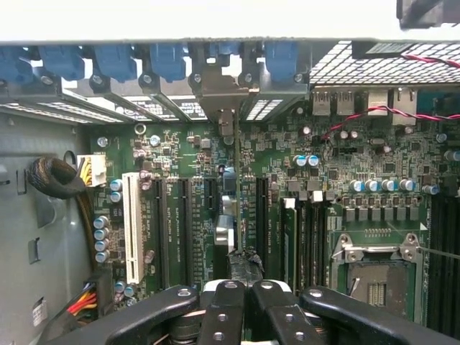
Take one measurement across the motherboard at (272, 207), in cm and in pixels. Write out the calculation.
Real span ≈ 27.2 cm
Opposite edges: (95, 198), (429, 215)
Span in the image = √((429 − 95)² + (215 − 198)²) = 334 px
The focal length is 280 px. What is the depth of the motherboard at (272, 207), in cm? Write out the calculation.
Depth = focal length × real span / span in the image = 280 × 27.2 / 334 = 22.8 cm
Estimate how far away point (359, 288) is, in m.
0.232
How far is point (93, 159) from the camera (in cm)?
20.5
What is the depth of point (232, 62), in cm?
11.3
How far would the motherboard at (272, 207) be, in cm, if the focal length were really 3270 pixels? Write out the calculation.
Depth = focal length × real span / span in the image = 3270 × 27.2 / 334 = 266.3 cm
